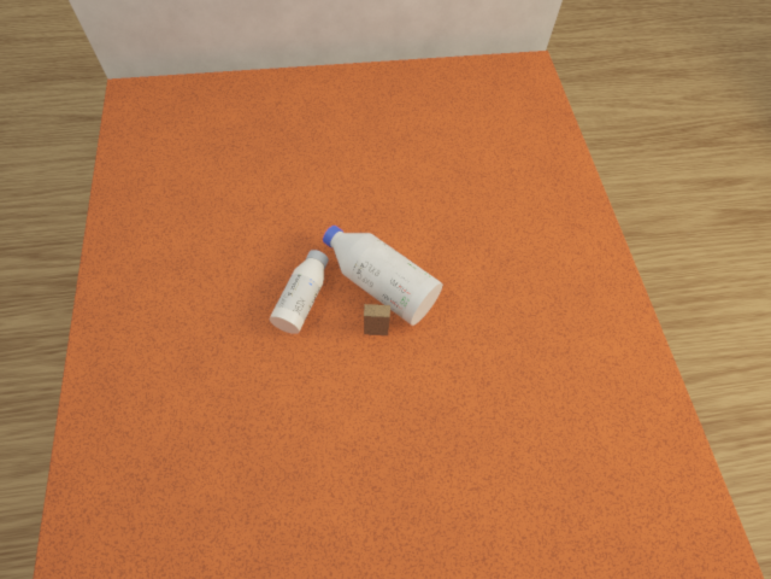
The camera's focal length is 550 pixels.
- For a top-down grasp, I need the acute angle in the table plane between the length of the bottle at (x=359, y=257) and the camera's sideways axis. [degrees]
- 39°
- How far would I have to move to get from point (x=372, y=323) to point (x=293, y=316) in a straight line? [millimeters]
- 105 mm
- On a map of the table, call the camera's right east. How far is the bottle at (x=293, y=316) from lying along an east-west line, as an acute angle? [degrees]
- 70°
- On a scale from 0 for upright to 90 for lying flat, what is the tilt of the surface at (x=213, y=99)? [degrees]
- 90°
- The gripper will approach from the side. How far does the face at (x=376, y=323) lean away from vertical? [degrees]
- 0°
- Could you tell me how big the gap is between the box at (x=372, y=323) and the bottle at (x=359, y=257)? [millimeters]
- 9 mm
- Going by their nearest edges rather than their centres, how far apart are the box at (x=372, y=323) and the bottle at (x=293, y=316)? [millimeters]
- 74 mm
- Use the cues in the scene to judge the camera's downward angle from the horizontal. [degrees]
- 61°
